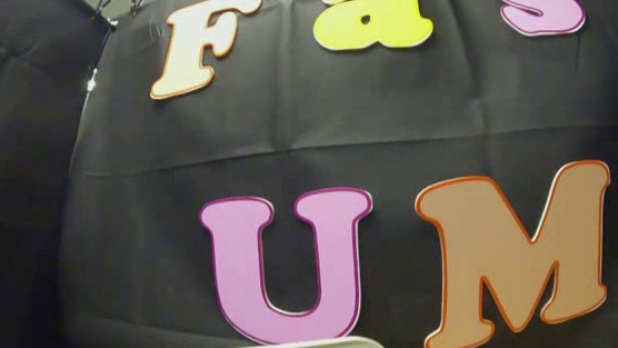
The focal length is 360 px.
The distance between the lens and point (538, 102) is 0.463m.
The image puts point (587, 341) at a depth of 0.370m.
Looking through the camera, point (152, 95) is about 0.719m away.
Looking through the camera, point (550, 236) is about 0.416m away.
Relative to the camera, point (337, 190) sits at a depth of 0.535m.
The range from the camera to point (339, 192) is 0.533m.
